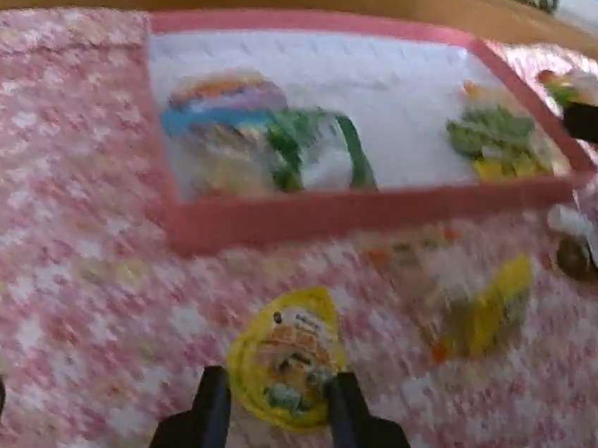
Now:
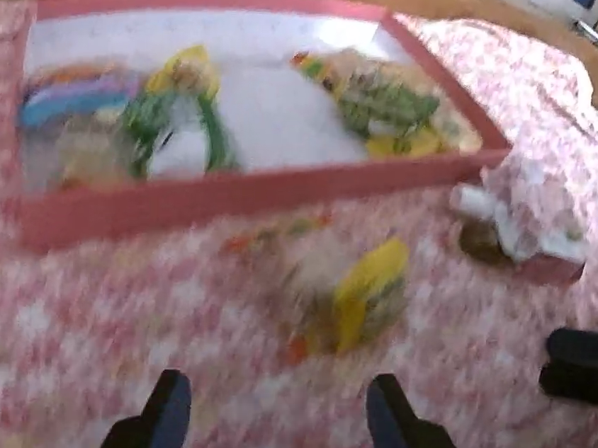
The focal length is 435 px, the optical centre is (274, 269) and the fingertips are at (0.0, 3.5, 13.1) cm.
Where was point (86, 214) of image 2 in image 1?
[232, 221]
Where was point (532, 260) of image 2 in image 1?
out of view
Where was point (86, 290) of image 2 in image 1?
[240, 293]
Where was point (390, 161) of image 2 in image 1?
[503, 183]
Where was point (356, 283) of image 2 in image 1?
[494, 293]
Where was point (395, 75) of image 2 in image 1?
[492, 101]
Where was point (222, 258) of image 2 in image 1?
[364, 268]
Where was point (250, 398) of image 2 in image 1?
[398, 395]
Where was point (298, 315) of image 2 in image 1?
[438, 321]
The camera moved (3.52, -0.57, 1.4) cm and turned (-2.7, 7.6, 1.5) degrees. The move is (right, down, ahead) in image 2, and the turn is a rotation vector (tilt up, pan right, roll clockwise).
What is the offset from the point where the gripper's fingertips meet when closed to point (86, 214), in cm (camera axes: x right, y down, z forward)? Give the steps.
Match in image 1: (232, 221)
Lens distortion: too large to triangulate
Estimated depth ~ 15.2 cm
Right of the camera ~ -7.1 cm
Down from the camera ~ -2.1 cm
From the fingertips = (right, down, depth) - fingertips = (-7.1, -2.1, 15.2) - (0.0, 3.5, 13.1) = (-7.1, -5.6, 2.1) cm
Would closing now pinch that exact spot? no
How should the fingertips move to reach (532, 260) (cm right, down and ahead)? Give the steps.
Match in image 1: out of view, so can't triangulate
Estimated depth ~ 21.6 cm
Right of the camera ~ 14.7 cm
Down from the camera ~ -0.5 cm
From the fingertips = (right, down, depth) - fingertips = (14.7, -0.5, 21.6) - (0.0, 3.5, 13.1) = (14.7, -4.0, 8.5) cm
Would closing now pinch that exact spot? no
